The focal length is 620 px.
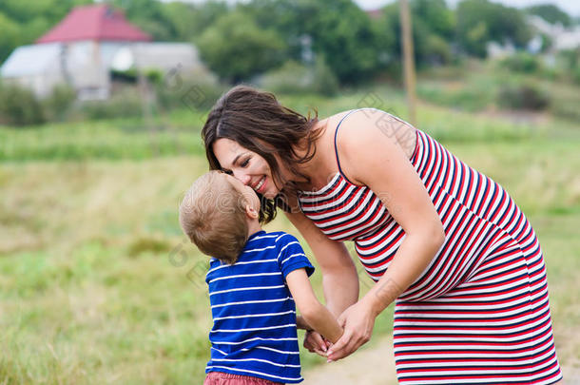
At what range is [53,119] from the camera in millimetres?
20422

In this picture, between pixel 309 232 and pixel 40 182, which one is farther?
pixel 40 182

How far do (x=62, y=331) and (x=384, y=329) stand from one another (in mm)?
2270

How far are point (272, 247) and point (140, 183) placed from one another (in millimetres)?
12162

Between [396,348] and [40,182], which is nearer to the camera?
[396,348]

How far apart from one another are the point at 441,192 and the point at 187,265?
18.8ft

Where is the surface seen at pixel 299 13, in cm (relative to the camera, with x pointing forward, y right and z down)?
(3591, 52, -1030)

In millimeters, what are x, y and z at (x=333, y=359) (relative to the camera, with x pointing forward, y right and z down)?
(1689, 117, 454)

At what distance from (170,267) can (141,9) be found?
22.1 m

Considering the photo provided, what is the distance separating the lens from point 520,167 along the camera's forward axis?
13.7 meters

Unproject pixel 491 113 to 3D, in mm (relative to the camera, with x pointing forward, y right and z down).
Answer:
(31484, 10165, -3989)

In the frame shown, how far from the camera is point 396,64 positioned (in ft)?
115

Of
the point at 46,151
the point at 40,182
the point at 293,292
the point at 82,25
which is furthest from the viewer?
the point at 82,25

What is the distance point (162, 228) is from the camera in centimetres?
991

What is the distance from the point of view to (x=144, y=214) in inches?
430

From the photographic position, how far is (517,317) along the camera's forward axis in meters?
1.78

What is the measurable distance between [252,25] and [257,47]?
3323 millimetres

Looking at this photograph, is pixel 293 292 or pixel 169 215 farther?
pixel 169 215

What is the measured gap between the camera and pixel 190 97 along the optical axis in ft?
9.01

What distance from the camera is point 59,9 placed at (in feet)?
60.8

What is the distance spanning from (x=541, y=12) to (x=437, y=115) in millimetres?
38036

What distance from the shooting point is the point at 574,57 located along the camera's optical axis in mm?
41906

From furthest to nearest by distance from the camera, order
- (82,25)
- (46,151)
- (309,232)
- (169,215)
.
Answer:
1. (82,25)
2. (46,151)
3. (169,215)
4. (309,232)
